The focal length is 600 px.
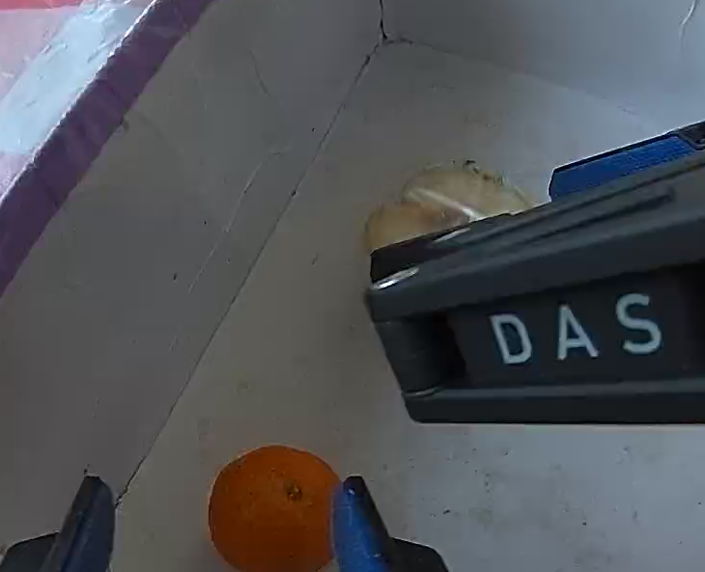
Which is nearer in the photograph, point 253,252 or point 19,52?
point 19,52

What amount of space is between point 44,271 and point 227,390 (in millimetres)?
98

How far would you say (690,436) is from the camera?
195 mm

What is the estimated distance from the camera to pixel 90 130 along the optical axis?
0.125 meters

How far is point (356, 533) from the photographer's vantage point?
0.320 ft

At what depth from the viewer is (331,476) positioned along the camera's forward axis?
16.6cm

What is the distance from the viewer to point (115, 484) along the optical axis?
17.7 cm

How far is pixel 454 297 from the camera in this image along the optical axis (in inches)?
2.91

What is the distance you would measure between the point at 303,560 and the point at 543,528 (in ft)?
0.271

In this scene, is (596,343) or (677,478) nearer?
(596,343)

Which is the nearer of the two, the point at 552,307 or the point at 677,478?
the point at 552,307

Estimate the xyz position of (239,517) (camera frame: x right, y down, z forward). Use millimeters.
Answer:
(-30, 65, 155)

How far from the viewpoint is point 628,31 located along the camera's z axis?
24.7 cm

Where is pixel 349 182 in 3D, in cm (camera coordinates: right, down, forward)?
(-0.1, -4.4, 25.2)

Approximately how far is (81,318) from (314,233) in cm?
11.8

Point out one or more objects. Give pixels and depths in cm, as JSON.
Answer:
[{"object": "box", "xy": [59, 170], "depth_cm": 11.9}, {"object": "orange", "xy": [274, 513], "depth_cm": 15.6}]

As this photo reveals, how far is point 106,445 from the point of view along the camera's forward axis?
0.164 meters
